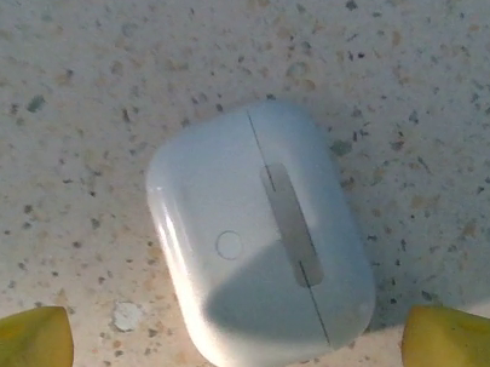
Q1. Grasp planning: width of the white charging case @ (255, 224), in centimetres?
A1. about 4.2 cm

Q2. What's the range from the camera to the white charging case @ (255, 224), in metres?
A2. about 0.103 m

